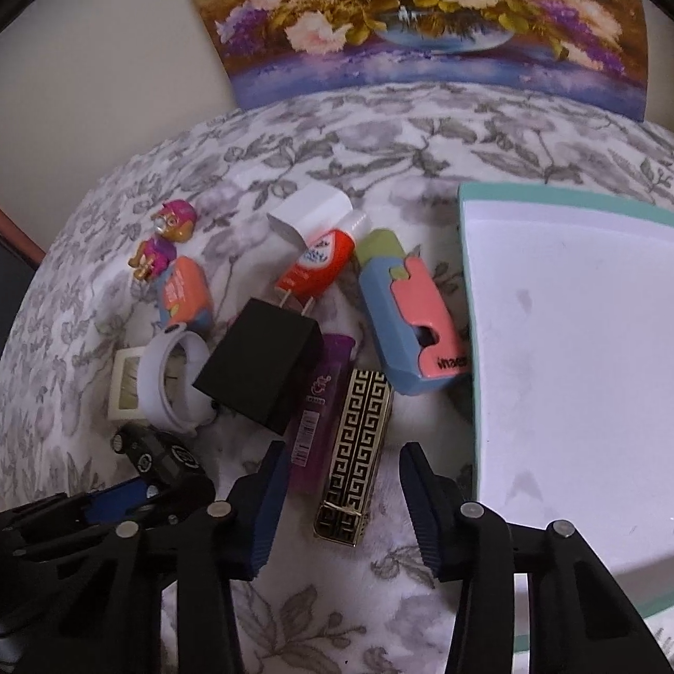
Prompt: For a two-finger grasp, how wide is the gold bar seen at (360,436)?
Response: Looks like 2.0 centimeters.

